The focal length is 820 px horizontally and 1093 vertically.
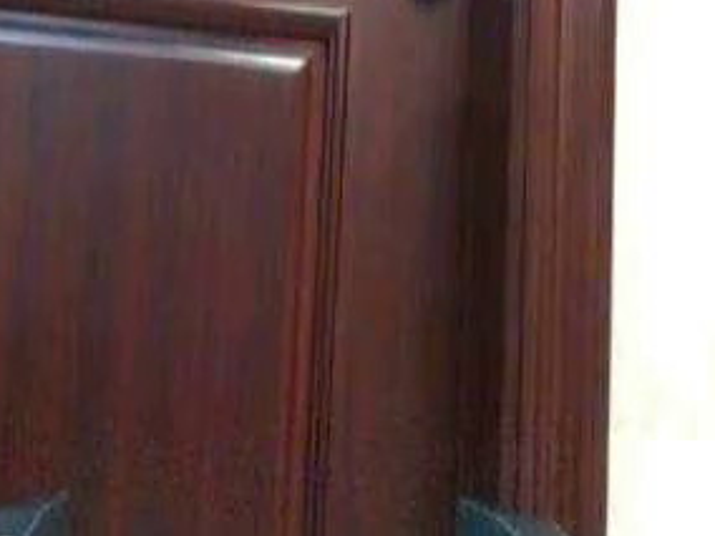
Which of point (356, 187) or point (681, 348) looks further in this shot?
point (356, 187)

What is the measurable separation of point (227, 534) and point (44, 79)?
342 mm

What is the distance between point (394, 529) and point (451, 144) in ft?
0.860

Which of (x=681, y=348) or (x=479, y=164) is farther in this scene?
(x=479, y=164)

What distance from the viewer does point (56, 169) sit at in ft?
2.261

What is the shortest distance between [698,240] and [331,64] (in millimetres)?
318

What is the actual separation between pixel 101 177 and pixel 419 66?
0.296 m

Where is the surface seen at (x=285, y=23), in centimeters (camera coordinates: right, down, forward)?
(-6.6, -16.7, 73.8)

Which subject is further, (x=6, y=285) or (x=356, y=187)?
(x=356, y=187)

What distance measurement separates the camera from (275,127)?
0.731 meters

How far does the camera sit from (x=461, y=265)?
0.742 m

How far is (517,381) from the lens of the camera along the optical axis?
64.8 cm

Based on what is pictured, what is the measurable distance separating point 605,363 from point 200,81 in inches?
14.80

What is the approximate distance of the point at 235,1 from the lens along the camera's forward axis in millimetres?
730

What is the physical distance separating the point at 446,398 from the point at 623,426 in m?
0.145

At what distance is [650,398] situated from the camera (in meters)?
0.672

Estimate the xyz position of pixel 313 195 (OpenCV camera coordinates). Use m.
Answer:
(-0.041, -0.049, 0.734)

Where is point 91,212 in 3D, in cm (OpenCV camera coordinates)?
(-23.3, -3.7, 69.3)

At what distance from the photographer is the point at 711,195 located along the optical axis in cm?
69.6

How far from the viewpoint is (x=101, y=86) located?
70.2 centimetres

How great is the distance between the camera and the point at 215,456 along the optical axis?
704 mm
